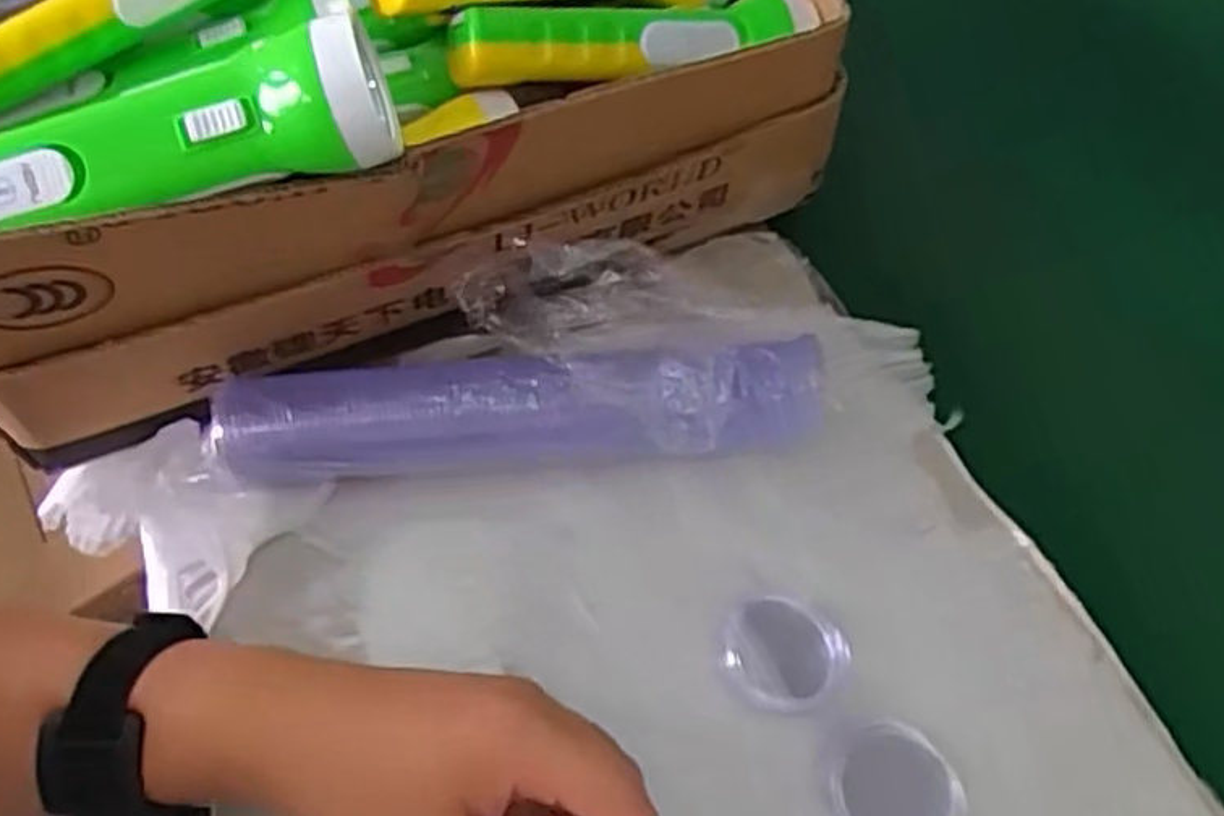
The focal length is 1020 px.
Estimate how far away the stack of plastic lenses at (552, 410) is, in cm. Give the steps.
Endpoints: (208, 433), (820, 390)
Actual span ≈ 26.9 cm
Span in the image = √((820 − 208)² + (433 − 390)²) = 614 px
Depth = focal length × actual span / span in the image = 1020 × 26.9 / 614 = 44.7 cm
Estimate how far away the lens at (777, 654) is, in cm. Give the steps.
Endpoints: (719, 655), (850, 654)
Actual span ≈ 5.1 cm
Span in the image = √((850 − 719)² + (655 − 654)²) = 131 px
Depth = focal length × actual span / span in the image = 1020 × 5.1 / 131 = 39.7 cm
